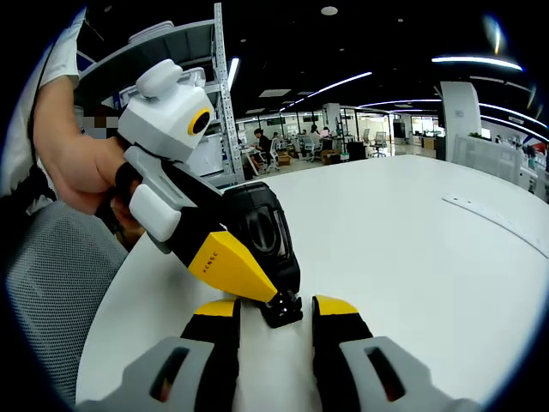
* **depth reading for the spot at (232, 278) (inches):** 3.5
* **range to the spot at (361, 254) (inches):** 6.7
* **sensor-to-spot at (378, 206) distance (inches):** 10.4
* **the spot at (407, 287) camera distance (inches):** 4.5
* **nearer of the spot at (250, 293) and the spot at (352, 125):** spot at (250, 293)
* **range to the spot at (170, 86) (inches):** 3.7
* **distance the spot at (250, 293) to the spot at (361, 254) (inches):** 5.0
